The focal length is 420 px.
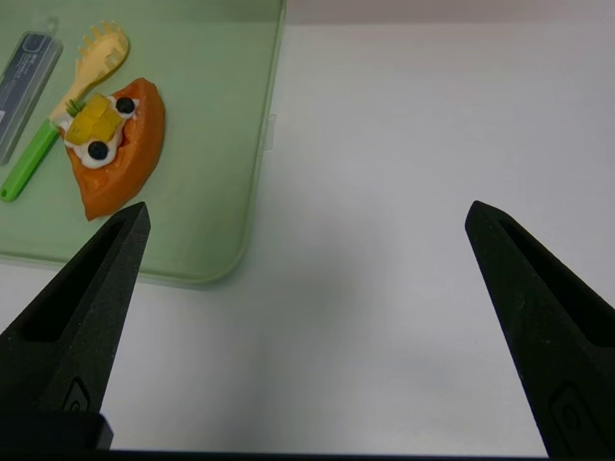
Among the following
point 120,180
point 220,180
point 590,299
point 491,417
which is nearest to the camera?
point 590,299

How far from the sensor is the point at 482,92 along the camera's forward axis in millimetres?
313

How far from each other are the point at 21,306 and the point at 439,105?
1.146 feet

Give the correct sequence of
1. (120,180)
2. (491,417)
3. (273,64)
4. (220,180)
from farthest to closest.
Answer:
(273,64), (220,180), (120,180), (491,417)

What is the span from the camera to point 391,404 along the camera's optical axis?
26.0 cm

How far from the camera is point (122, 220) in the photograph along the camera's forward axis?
0.103 meters

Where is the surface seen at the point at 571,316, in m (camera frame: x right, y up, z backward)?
(0.053, -0.017, -0.089)

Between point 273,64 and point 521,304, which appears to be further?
point 273,64

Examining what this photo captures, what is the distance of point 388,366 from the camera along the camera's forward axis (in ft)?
0.874

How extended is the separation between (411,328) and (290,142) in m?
0.158

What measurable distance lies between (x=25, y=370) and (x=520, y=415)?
269mm

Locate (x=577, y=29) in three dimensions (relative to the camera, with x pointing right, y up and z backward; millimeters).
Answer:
(195, 147, -320)

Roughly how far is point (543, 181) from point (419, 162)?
0.264 feet

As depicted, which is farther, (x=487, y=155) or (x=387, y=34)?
(x=387, y=34)

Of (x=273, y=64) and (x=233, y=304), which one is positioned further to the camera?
(x=273, y=64)

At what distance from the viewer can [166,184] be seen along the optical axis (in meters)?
0.314

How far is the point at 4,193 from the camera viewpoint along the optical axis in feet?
1.041

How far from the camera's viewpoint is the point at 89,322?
0.249ft

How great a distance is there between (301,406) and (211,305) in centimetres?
9.0

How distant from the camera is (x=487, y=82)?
31.4 cm

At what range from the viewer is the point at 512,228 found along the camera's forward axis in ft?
0.350

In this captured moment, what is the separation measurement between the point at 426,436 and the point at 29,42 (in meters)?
0.445

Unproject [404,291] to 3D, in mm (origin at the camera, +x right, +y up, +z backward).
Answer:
(63, -40, -278)
